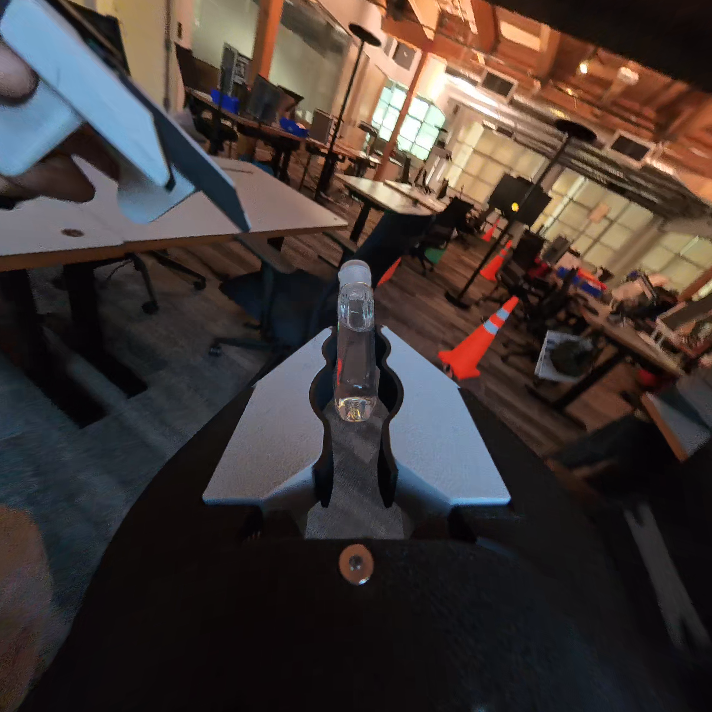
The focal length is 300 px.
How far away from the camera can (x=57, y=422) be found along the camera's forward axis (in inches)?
40.53

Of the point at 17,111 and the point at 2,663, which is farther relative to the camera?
the point at 2,663

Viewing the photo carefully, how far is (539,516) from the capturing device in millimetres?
60

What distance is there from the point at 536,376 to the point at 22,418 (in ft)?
11.98

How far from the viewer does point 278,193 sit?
1596 mm

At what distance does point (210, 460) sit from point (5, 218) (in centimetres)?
91.8

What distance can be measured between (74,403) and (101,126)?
137.3cm

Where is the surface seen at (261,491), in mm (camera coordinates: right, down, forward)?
(-20, 29, 64)

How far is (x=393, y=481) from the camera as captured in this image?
0.07 meters

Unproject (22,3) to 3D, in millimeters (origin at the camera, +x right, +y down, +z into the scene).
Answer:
(-108, -114, 97)

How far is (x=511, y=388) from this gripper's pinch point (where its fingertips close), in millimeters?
2901

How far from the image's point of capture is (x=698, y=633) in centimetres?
71.5

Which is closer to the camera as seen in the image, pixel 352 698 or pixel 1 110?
pixel 352 698

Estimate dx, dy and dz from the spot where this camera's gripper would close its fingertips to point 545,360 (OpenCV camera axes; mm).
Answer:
(1653, 52, 2455)

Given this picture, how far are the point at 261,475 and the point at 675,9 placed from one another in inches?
156.84

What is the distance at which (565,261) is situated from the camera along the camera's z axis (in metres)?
4.62

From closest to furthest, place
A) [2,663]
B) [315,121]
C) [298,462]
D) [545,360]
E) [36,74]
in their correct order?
[298,462], [36,74], [2,663], [545,360], [315,121]

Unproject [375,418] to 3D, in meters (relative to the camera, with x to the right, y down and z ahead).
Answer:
(0.110, 0.354, 1.683)

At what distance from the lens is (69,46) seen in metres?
0.10

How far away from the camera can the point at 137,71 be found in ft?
13.10

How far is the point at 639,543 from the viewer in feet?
3.12

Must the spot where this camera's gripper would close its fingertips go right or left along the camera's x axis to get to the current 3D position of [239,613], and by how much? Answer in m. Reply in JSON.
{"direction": "left", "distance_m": 0.017}

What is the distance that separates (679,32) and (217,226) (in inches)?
142.58

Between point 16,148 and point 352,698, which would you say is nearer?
point 352,698

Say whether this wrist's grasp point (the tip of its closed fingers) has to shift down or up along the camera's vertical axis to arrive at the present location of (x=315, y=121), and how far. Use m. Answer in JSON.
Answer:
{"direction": "up", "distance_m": 2.762}

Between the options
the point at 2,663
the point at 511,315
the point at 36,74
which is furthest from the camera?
the point at 511,315

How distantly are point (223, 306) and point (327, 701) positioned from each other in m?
2.03
